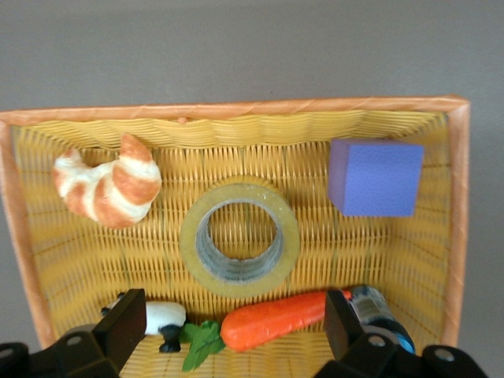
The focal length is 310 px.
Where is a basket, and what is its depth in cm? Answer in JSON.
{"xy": [75, 263], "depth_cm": 32.3}
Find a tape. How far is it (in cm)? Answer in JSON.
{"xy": [230, 277], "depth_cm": 29.5}
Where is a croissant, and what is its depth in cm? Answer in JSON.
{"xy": [114, 193], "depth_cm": 27.3}
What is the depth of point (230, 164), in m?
0.316
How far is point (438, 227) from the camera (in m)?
0.273
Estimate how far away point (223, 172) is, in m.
0.319
